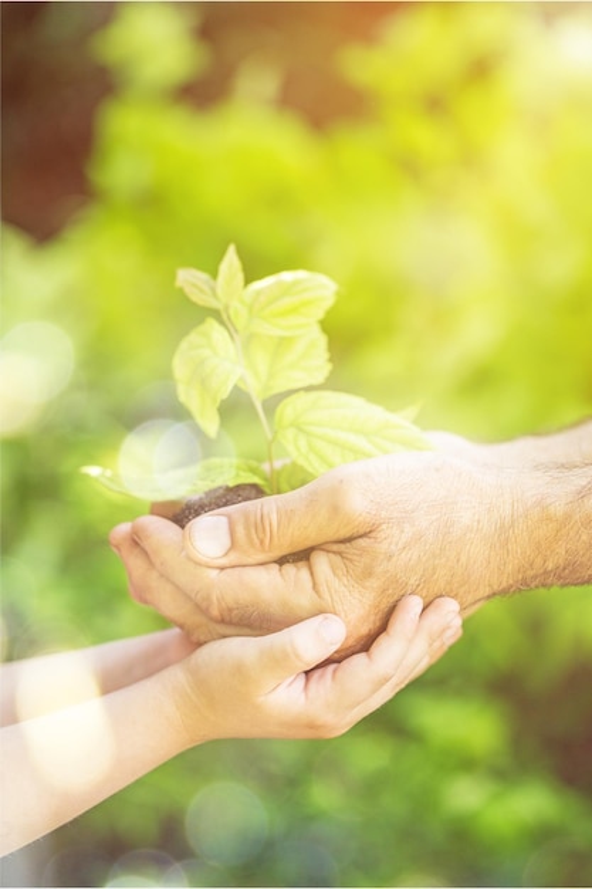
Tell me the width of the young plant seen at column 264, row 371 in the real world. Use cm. ~13.2 cm
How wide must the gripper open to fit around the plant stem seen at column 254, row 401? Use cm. ~0.3 cm
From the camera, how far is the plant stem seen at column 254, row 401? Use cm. ~76.3 cm
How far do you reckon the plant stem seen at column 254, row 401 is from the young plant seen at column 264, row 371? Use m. ~0.014 m
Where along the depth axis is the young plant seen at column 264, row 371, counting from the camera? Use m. ~0.764 m
